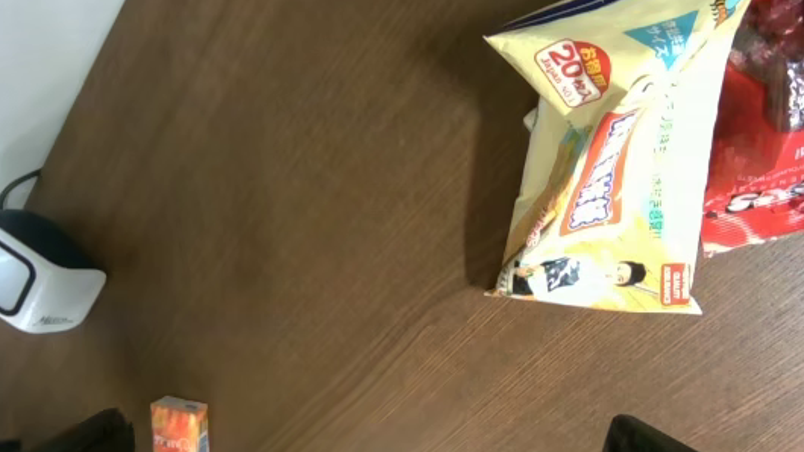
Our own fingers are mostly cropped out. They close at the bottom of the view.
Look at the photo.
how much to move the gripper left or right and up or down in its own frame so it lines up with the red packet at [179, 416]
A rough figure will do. left 7 inches; down 11 inches
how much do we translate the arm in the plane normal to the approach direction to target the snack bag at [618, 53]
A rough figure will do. right 5 inches; up 2 inches
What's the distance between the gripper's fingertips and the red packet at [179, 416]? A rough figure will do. 18 inches
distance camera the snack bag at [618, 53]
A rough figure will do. 9 inches
